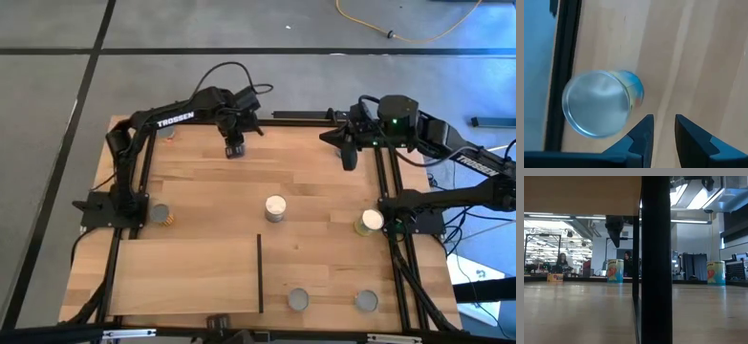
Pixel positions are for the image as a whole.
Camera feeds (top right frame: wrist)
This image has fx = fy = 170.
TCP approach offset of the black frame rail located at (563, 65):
147 mm
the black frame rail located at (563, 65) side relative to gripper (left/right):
left
